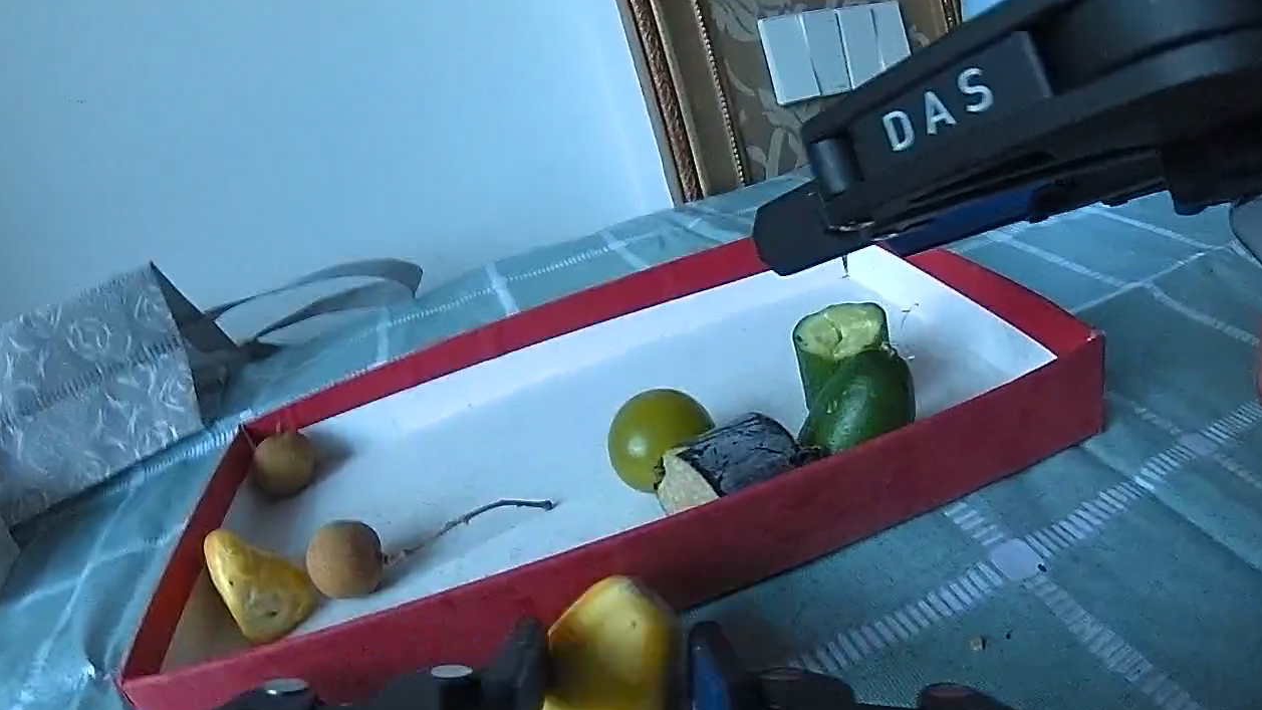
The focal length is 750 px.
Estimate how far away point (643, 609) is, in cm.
13.9
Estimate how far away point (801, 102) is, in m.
0.67
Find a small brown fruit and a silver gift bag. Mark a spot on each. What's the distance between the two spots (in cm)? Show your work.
Small brown fruit: pixel (343, 549), depth ~ 22.9 cm
Silver gift bag: pixel (48, 404), depth ~ 39.4 cm
Offset in the image plane ~ 29.7 cm
Depth offset = 39.4 - 22.9 = 16.5 cm
Distance = sqrt(offset in the image plane**2 + depth offset**2) = sqrt(29.7**2 + 16.5**2) = 34.0 cm
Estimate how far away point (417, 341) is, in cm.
47.4
